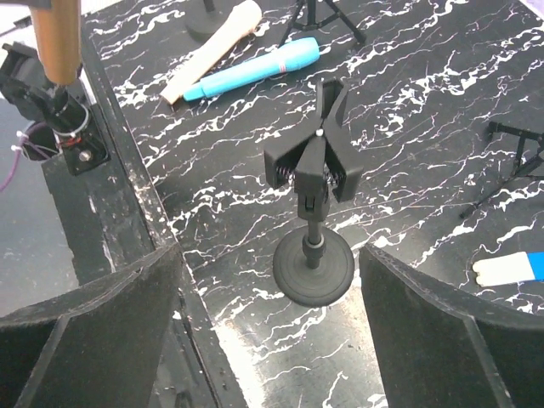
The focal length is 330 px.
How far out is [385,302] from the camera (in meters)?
0.113

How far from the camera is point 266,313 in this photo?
1.449ft

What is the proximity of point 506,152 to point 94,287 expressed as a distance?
22.14 inches

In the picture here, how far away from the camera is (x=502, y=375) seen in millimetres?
58

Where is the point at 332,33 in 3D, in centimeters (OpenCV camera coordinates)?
(10.8, -31.0, 59.1)

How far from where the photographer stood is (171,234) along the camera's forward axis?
49.7 cm

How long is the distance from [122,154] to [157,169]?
0.248ft

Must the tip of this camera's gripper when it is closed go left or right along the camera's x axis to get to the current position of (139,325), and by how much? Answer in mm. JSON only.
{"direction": "left", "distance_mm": 40}

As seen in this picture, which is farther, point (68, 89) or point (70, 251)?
point (68, 89)

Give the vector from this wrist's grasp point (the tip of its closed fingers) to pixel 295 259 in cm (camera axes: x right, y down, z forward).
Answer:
(3.3, 5.2, 31.1)

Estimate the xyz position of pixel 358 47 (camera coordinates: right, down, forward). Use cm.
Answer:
(14.9, -27.8, 57.5)

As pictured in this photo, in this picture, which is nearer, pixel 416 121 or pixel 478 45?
pixel 416 121

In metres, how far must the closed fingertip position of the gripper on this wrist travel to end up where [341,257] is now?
0.322

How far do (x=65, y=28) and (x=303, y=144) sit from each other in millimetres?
209

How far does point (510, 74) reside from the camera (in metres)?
0.526

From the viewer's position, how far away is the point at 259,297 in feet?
1.474

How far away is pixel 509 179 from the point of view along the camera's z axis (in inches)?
17.94

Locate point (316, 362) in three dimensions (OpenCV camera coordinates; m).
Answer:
(0.055, 0.194, 0.415)

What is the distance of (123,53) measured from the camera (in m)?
0.628

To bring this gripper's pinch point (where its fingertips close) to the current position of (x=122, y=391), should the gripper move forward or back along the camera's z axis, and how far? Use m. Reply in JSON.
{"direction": "back", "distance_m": 0.057}

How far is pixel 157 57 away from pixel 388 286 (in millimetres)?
642

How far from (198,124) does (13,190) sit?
0.329 m

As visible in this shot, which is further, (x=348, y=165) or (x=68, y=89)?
(x=68, y=89)

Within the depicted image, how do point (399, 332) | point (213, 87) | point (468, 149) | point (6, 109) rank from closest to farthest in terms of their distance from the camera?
1. point (399, 332)
2. point (468, 149)
3. point (213, 87)
4. point (6, 109)

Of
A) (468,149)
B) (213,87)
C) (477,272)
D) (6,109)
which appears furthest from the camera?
(6,109)

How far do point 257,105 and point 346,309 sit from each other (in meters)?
0.348

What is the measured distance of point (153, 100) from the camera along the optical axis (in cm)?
58.2
